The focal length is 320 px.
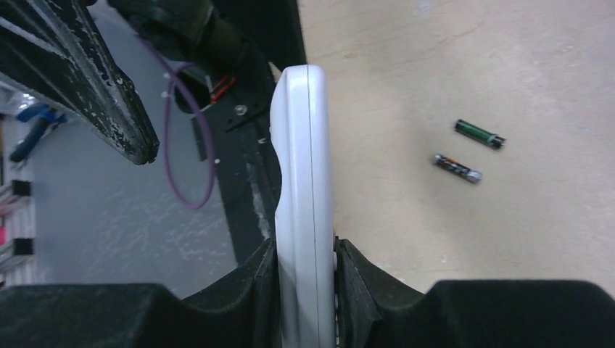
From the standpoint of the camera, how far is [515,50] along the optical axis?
11.04 inches

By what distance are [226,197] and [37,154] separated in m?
0.446

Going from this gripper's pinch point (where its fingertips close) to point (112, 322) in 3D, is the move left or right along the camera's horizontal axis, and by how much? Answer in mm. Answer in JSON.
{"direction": "left", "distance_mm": 18}

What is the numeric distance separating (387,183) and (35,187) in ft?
2.023

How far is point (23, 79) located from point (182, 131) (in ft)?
1.104

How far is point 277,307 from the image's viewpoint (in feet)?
0.346

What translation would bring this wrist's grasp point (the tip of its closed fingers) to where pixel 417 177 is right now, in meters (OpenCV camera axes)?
(0.101, -0.027, 0.150)

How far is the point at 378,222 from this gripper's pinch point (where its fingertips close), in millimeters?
173

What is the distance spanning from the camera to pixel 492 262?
0.263 metres

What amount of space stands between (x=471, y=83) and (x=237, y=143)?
26.3 cm

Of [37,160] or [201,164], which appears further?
[37,160]

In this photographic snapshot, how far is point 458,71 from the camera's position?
0.298m

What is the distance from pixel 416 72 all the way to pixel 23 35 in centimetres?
29.9

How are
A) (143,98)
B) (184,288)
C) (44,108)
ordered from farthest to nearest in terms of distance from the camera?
(44,108) > (143,98) > (184,288)

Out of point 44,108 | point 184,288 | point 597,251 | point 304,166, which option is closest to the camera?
point 304,166

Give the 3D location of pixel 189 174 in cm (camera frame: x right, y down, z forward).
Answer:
(-16.1, -0.5, 41.0)

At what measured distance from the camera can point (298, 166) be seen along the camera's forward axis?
0.104 m

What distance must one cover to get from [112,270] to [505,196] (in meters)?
0.493

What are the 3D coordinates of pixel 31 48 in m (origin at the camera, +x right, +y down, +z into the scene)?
(-0.087, -0.040, 0.096)

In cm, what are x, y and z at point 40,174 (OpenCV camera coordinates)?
(-48.2, -0.7, 55.1)

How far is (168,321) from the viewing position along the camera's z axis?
0.112ft

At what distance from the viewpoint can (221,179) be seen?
38.7 centimetres

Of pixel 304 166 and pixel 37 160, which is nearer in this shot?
pixel 304 166

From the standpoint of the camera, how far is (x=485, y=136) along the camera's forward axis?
27.2 cm

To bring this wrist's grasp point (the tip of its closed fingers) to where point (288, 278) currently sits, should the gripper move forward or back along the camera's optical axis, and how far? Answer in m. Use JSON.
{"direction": "back", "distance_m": 0.040}

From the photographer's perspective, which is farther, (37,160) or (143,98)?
(37,160)

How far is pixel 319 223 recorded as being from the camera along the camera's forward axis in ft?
0.349
